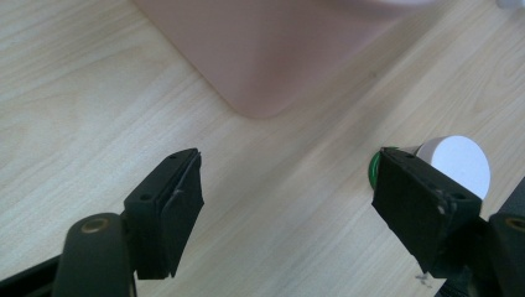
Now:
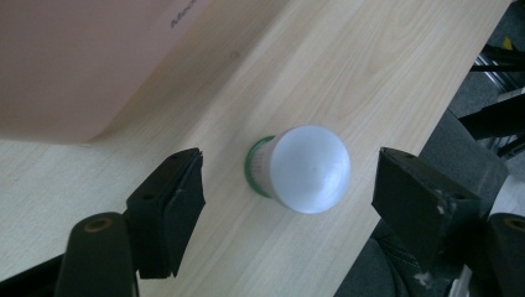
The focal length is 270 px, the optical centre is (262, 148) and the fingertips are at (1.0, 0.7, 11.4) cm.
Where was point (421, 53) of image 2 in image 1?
[521, 103]
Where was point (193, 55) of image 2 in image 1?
[342, 68]
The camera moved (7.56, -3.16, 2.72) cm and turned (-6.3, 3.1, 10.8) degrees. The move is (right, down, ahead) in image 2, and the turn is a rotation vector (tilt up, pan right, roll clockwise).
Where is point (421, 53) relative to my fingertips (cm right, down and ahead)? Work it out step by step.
Same point in image 1: (521, 103)
Lens distortion: small
Corrected for the turn = (521, 103) rotated by (6.3, -3.1, -10.8) degrees = (487, 29)
Parallax in x = 487 − 421 = 66 px
Pixels from centre = 487 − 262 = 225 px
Depth = (focal length × move right − pixels from centre × move ahead) ÷ parallax = (270 × 7.56 − 225 × 2.72) ÷ 66 = (2041.2 − 612) ÷ 66 = 1429.2 ÷ 66 = 21.7 cm
Right of the camera = (x − centre x) × depth ÷ focal length = (421 − 262) × 21.7 ÷ 270 = 12.8 cm
Down from the camera = (y − centre y) × depth ÷ focal length = (53 − 148) × 21.7 ÷ 270 = -7.6 cm
Offset = (right, down, depth) − fingertips = (12.8, -7.6, 21.7) − (1.0, 0.7, 11.4) = (11.8, -8.3, 10.3) cm
Between the fingers? no
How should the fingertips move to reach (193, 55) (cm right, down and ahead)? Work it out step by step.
Same point in image 1: (342, 68)
Lens distortion: small
Corrected for the turn = (342, 68) rotated by (6.3, -3.1, -10.8) degrees = (310, 23)
Parallax in x = 310 − 193 = 117 px
Pixels from centre = 310 − 262 = 48 px
Depth = (focal length × move right − pixels from centre × move ahead) ÷ parallax = (270 × 7.56 − 48 × 2.72) ÷ 117 = (2041.2 − 130.56) ÷ 117 = 1910.64 ÷ 117 = 16.3 cm
Right of the camera = (x − centre x) × depth ÷ focal length = (193 − 262) × 16.3 ÷ 270 = -4.2 cm
Down from the camera = (y − centre y) × depth ÷ focal length = (55 − 148) × 16.3 ÷ 270 = -5.6 cm
Offset = (right, down, depth) − fingertips = (-4.2, -5.6, 16.3) − (1.0, 0.7, 11.4) = (-5.2, -6.3, 4.9) cm
Between the fingers? no
